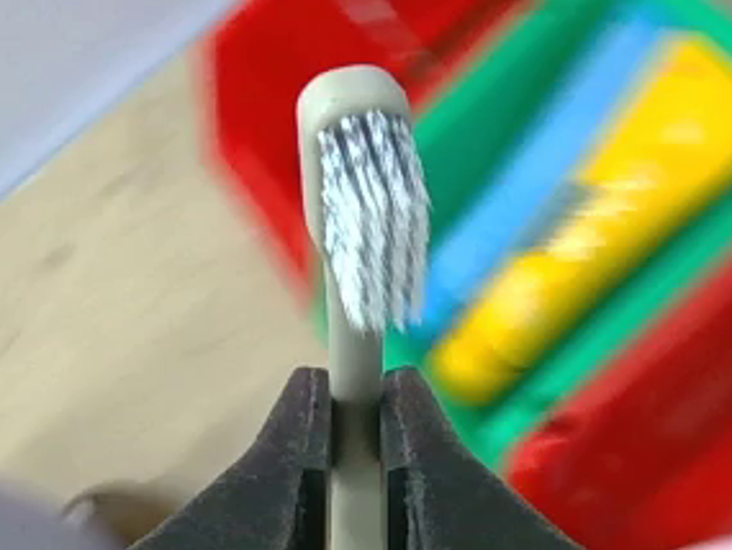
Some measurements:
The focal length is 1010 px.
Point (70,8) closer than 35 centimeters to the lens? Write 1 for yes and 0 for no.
0

